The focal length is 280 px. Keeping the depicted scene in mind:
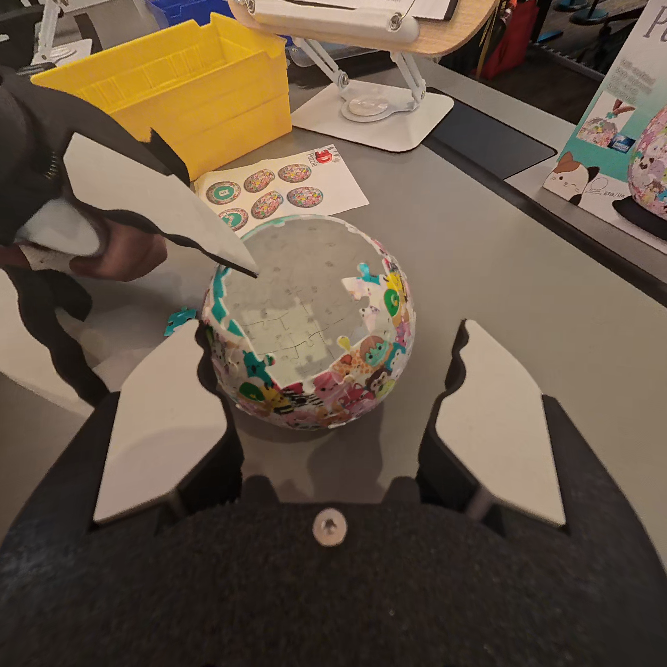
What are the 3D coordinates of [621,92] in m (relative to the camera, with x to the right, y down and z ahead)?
(0.241, -0.202, 0.234)

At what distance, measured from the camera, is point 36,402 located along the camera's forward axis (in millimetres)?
249

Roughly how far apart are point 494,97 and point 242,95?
0.377 metres

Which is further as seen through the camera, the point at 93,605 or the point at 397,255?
the point at 397,255

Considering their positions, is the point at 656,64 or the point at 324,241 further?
the point at 656,64

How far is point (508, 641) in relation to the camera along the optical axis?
38mm

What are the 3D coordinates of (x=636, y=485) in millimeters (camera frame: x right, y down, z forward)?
(193, 97, 179)

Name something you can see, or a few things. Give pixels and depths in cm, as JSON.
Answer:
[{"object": "instruction sheet", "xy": [285, 184], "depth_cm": 37.1}, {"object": "yellow bin", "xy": [187, 93], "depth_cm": 32.4}, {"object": "grey counter", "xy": [505, 288], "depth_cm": 26.2}, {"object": "puzzle box", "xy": [613, 162], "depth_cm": 26.0}]

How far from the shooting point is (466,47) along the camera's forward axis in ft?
4.399

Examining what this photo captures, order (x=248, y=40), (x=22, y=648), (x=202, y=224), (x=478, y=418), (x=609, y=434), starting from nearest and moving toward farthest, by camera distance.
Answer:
(x=22, y=648)
(x=478, y=418)
(x=202, y=224)
(x=609, y=434)
(x=248, y=40)

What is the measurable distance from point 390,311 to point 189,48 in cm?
59.6

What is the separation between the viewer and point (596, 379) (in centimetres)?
21.3

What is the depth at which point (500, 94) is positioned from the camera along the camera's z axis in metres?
0.435

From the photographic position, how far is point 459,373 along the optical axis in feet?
0.298

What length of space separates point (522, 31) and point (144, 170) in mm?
2774

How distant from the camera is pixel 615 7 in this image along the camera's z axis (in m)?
2.213

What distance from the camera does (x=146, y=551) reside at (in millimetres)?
46

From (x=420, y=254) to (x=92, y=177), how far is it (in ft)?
0.854
